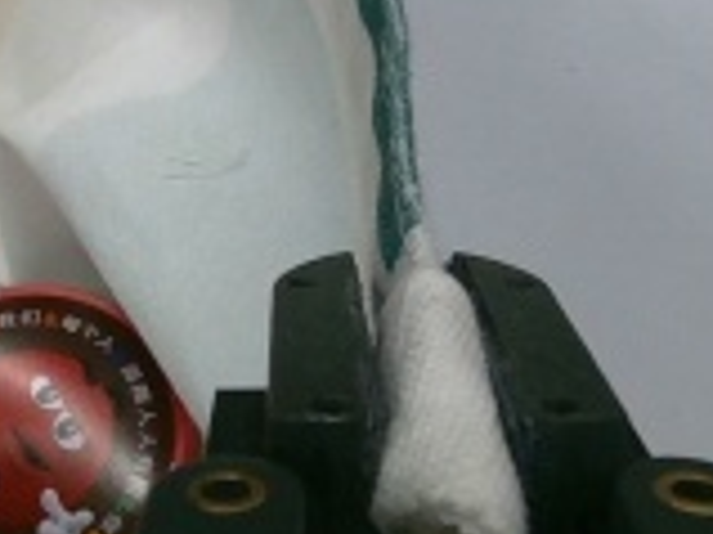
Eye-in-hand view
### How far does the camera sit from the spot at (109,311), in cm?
18.8

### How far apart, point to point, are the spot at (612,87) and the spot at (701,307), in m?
0.075

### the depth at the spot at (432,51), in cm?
30.9

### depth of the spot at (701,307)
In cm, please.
27.5

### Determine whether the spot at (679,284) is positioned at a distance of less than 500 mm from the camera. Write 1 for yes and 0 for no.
1

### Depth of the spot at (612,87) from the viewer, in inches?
12.0

